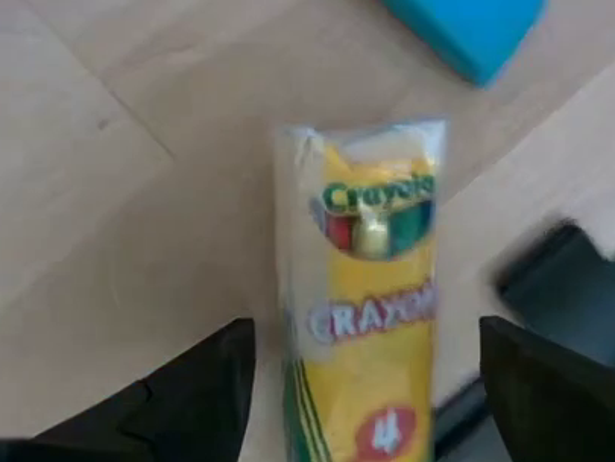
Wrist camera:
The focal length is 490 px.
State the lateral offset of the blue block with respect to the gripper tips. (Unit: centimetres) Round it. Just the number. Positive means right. +2
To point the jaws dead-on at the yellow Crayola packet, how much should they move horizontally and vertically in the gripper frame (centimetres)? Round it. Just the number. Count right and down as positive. +0, -4
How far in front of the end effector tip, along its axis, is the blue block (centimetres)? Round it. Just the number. 2
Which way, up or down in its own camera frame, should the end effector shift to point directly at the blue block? up
